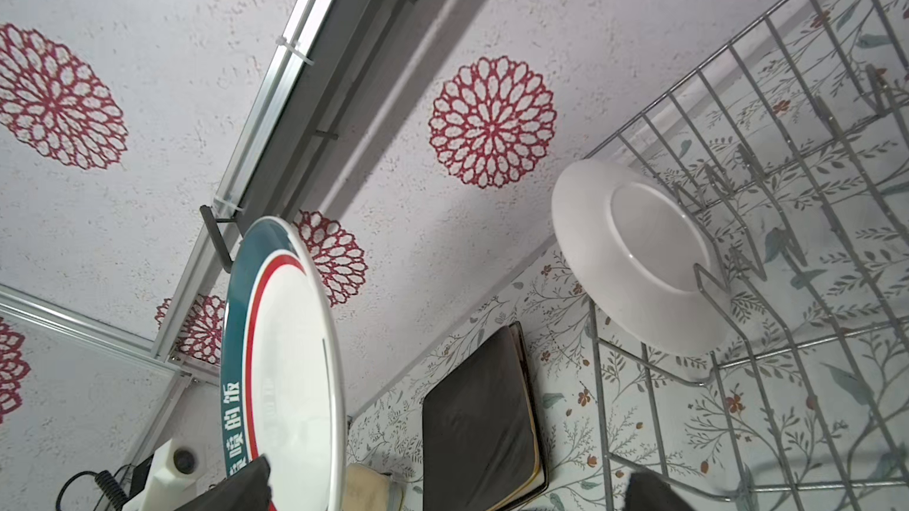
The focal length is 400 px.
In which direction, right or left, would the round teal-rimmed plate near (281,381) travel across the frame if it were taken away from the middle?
Left.
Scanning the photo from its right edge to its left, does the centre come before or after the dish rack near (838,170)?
After.
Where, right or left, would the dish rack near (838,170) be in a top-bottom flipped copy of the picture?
Right.
